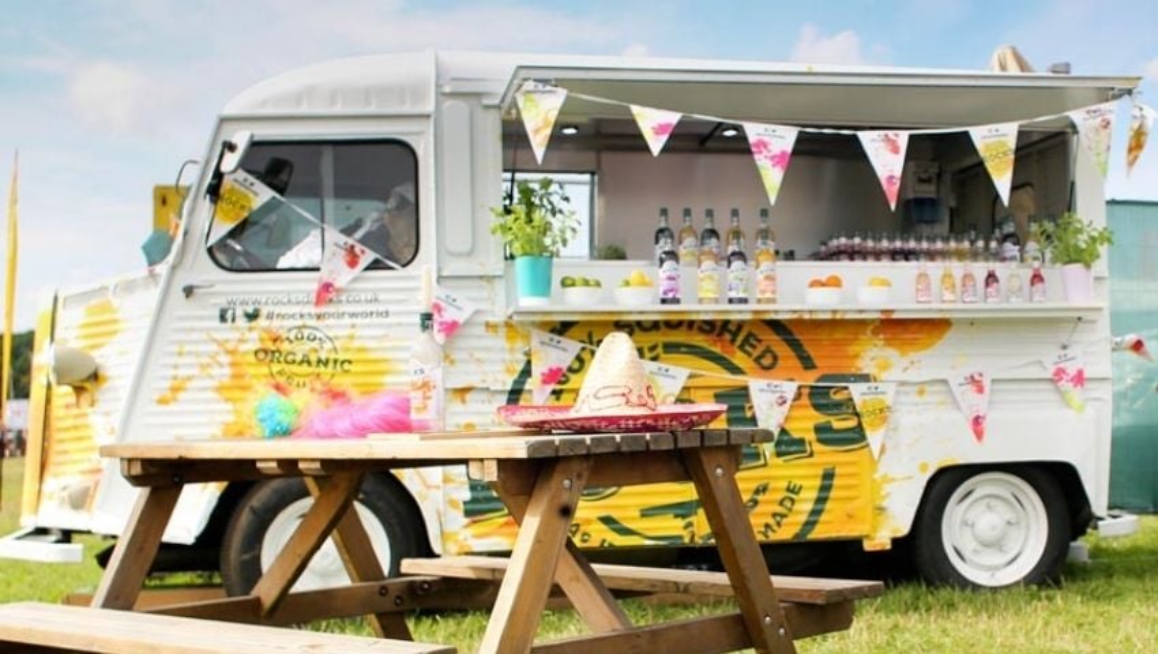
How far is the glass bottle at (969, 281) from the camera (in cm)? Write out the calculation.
Edge pixels: (967, 264), (969, 303)
Real size ~ 17.6 cm
Apparent size = sqrt((969 - 967)**2 + (303 - 264)**2) = 39 px
Focal length ~ 1360 px
Distance from the camera = focal length * real size / apparent size = 1360 * 17.6 / 39 = 613.7 cm
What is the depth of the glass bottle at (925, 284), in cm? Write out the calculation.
Edge pixels: (922, 264), (924, 303)
Real size ~ 18.0 cm
Apparent size = sqrt((924 - 922)**2 + (303 - 264)**2) = 39 px
Distance from the camera = focal length * real size / apparent size = 1360 * 18.0 / 39 = 627.7 cm
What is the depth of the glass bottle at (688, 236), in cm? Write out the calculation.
Edge pixels: (688, 207), (688, 265)
Real size ~ 26.6 cm
Apparent size = 265 - 207 = 58 px
Distance from the camera = focal length * real size / apparent size = 1360 * 26.6 / 58 = 623.7 cm
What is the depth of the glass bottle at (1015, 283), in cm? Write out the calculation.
Edge pixels: (1014, 264), (1016, 303)
Real size ~ 18.0 cm
Apparent size = sqrt((1016 - 1014)**2 + (303 - 264)**2) = 39 px
Distance from the camera = focal length * real size / apparent size = 1360 * 18.0 / 39 = 627.7 cm
